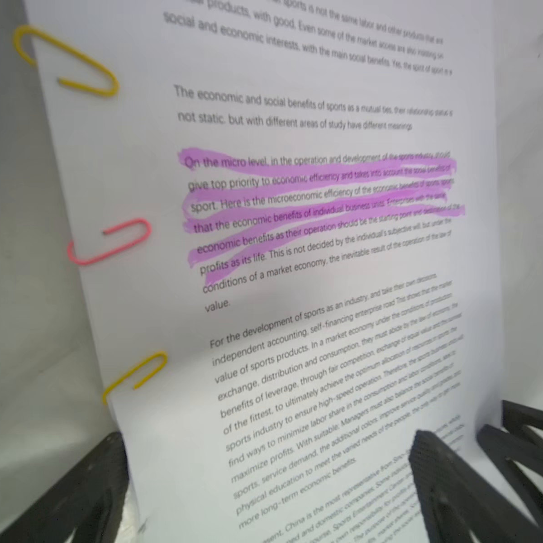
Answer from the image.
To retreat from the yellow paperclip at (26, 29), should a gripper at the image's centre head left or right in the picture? right
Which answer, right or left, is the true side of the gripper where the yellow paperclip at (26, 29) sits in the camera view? left
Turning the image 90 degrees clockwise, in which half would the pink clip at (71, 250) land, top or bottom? top
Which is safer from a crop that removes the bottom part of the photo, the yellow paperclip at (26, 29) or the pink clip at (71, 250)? the yellow paperclip
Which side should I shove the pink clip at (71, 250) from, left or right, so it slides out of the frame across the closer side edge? right
